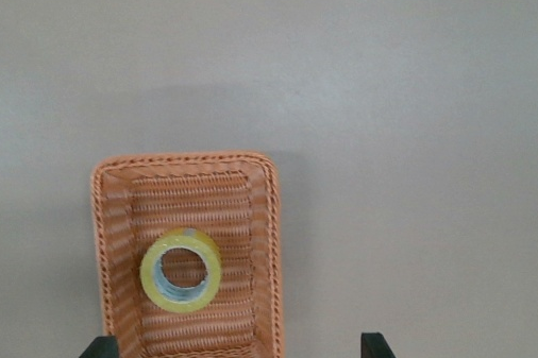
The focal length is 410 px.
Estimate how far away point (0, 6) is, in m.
0.55
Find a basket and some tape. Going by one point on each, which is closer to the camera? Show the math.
Basket: pixel (223, 348), depth: about 63.7 cm
Tape: pixel (173, 299), depth: about 57.7 cm
Compare the depths: 57.7 < 63.7
Answer: tape
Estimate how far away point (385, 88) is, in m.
0.59
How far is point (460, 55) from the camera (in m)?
0.58
